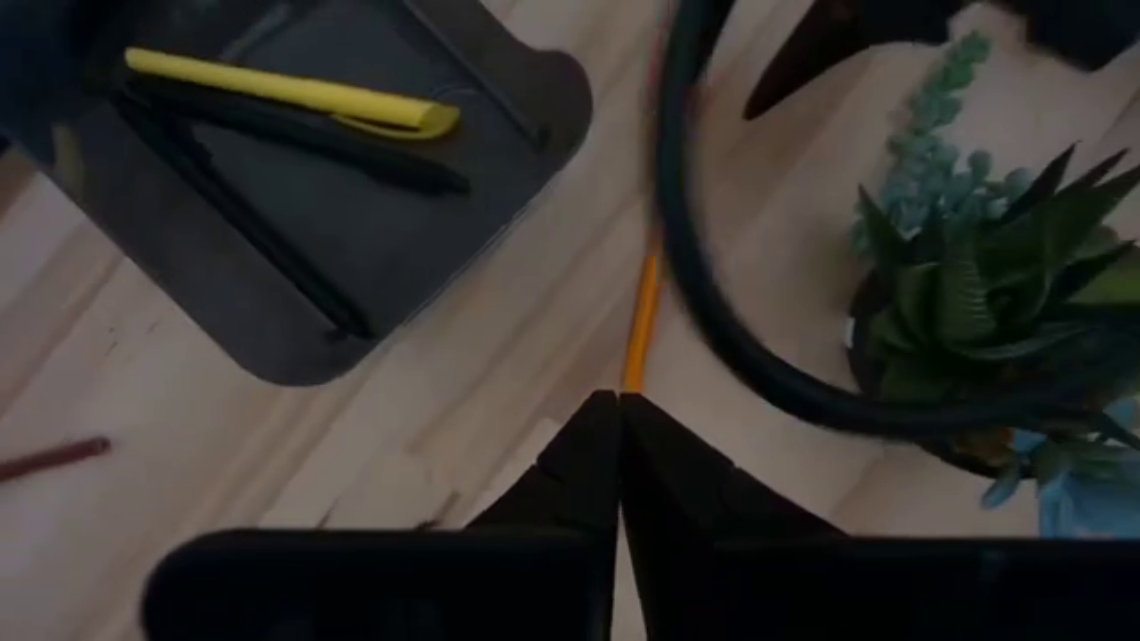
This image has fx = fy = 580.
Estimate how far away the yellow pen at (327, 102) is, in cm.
23.5
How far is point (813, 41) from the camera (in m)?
0.20
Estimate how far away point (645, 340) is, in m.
0.26
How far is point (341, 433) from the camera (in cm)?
25.1
